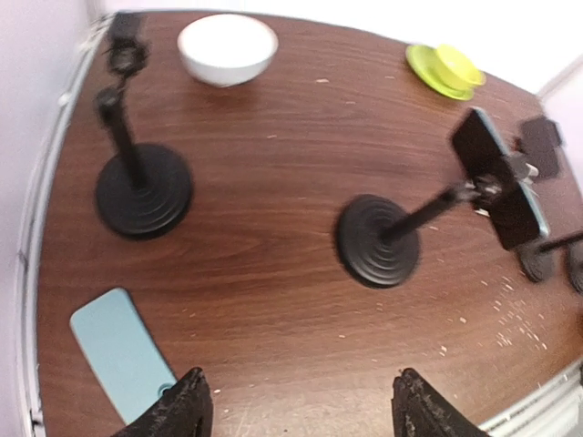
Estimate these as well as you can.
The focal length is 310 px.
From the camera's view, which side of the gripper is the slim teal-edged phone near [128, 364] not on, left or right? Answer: right
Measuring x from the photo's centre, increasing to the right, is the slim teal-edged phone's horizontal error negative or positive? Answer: negative
